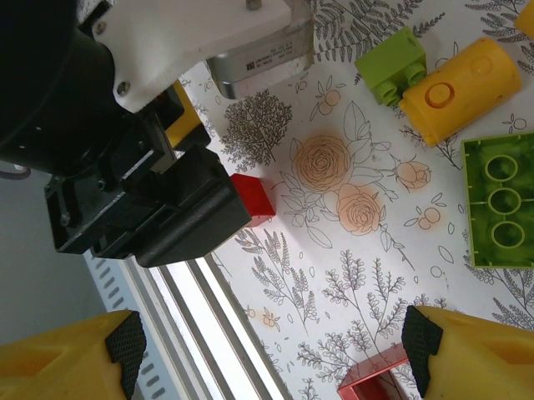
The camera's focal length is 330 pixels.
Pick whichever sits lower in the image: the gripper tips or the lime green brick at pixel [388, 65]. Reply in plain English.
The gripper tips are lower in the image.
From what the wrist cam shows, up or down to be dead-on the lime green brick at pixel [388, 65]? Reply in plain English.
Up, toward the lime green brick at pixel [388, 65].
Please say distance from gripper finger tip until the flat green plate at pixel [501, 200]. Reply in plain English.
My estimate: 13 cm.
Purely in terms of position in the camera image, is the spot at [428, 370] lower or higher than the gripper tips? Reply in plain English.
In the camera image, the spot at [428, 370] appears lower than the gripper tips.
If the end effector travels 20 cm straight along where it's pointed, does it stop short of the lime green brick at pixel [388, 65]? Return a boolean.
False
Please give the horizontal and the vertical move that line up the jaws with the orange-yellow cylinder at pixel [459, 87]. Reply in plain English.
Go 9 cm right and 5 cm up.
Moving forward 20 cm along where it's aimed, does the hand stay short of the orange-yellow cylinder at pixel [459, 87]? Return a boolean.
False
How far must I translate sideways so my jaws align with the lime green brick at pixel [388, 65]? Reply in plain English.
Roughly 6 cm right.
